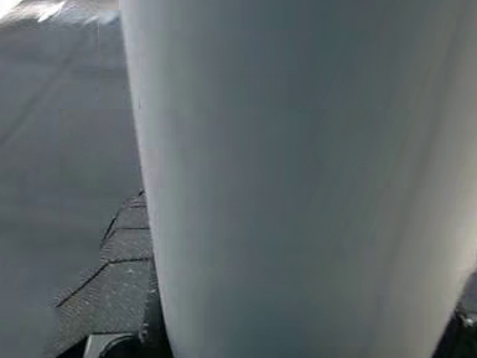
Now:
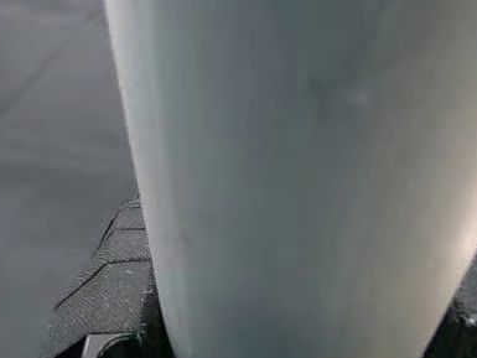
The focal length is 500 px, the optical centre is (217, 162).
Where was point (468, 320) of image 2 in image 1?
on the gripper
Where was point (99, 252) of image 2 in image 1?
on the gripper
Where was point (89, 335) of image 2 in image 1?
on the gripper
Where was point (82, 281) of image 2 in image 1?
on the gripper
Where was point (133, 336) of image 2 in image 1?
on the gripper
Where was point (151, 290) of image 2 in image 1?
on the gripper
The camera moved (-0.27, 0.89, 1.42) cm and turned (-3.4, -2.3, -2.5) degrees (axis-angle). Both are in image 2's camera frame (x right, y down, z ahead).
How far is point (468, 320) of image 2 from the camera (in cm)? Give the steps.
Match in image 1: it moves with the camera, so can't triangulate
Estimated depth ≈ 6.0 cm
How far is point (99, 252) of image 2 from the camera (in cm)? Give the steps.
Match in image 1: it moves with the camera, so can't triangulate
Estimated depth ≈ 7.2 cm
